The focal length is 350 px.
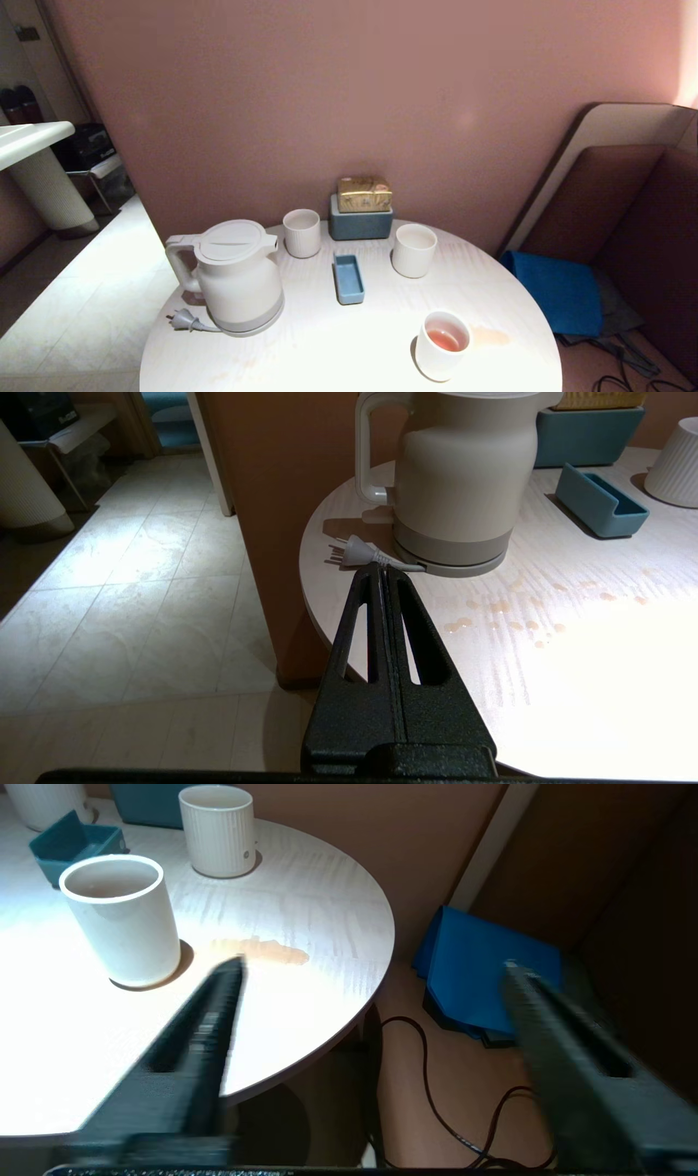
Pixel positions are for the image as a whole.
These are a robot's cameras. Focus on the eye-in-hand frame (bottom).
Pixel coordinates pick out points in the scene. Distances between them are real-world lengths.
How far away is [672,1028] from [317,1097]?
806 mm

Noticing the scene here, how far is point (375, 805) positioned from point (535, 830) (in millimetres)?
312

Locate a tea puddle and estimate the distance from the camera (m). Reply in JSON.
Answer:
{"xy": [261, 949], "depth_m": 0.385}

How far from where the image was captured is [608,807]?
24.35 inches

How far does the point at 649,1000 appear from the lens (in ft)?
2.179

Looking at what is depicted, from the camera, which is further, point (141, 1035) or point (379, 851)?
point (379, 851)

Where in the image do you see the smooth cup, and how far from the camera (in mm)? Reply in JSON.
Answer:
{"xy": [122, 926], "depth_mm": 270}

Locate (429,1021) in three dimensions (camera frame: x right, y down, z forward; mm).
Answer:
(176, 81, 758)

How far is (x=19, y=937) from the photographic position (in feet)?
1.179

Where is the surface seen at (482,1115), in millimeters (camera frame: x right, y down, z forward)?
(234, 231, 611)

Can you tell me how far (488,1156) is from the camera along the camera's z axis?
55.6cm

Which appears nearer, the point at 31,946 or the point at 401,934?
the point at 31,946

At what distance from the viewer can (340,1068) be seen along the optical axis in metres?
1.081

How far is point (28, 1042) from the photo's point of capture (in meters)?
0.278

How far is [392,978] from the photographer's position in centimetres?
84.4

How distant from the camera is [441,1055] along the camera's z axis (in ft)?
2.284

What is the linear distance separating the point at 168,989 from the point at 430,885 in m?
0.639

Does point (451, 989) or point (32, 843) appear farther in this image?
point (451, 989)

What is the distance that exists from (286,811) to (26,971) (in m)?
0.511
